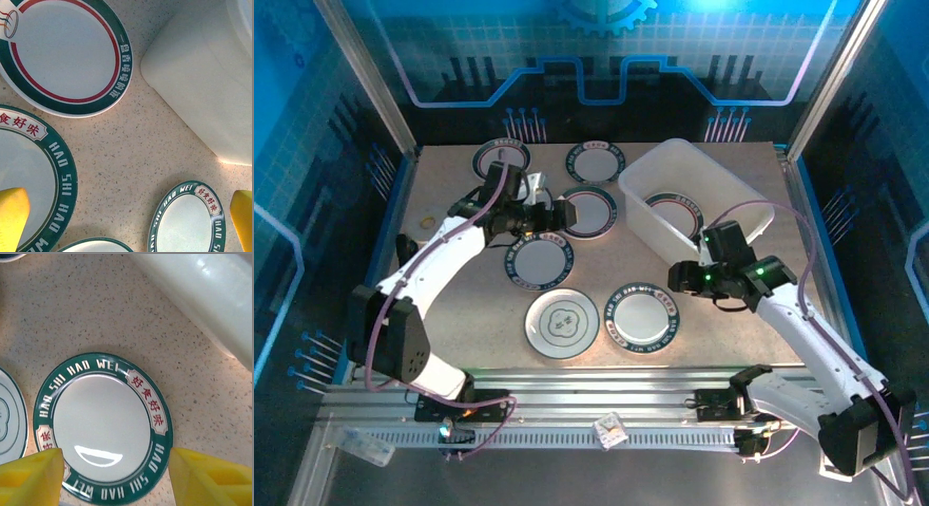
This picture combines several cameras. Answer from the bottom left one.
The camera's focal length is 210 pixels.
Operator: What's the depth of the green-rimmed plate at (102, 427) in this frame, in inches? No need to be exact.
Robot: 10 inches.
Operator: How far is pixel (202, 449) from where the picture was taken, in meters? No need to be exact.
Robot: 0.22 meters.
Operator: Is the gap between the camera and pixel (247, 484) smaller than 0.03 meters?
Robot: No.
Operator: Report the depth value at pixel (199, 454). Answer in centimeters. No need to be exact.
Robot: 8 centimeters.
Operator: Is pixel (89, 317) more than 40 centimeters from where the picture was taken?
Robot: No.
